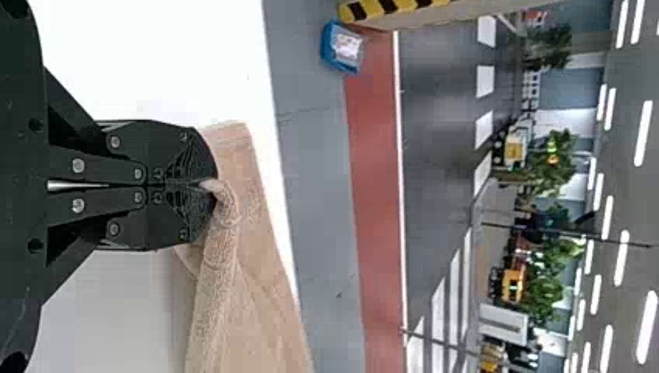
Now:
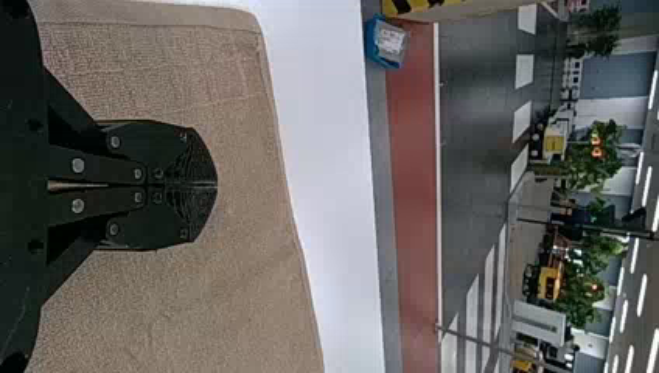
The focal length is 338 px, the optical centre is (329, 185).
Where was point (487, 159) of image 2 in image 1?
[450, 165]
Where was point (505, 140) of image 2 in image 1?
[466, 147]
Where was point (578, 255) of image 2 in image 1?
[539, 258]
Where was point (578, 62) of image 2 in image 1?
[536, 75]
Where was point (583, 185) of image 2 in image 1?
[541, 191]
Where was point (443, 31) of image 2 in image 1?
[403, 40]
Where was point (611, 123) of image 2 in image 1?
[566, 132]
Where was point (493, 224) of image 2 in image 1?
[457, 228]
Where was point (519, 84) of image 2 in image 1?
[481, 94]
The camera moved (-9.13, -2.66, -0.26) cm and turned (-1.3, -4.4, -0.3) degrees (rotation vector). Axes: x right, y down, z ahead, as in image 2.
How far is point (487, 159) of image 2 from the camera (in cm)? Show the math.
Same point in image 1: (450, 165)
Lens distortion: small
Without the rotation = (450, 165) rotated by (1.3, 4.4, 0.3) degrees = (481, 157)
Disparity in x = 481 - 487 = -6 px, too small to triangulate
Estimated depth ≈ 455.3 cm
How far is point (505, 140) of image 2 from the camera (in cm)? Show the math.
Same point in image 1: (466, 147)
Lens distortion: small
Without the rotation = (466, 147) rotated by (1.3, 4.4, 0.3) degrees = (498, 139)
Disparity in x = 498 - 505 = -7 px, too small to triangulate
Estimated depth ≈ 548.0 cm
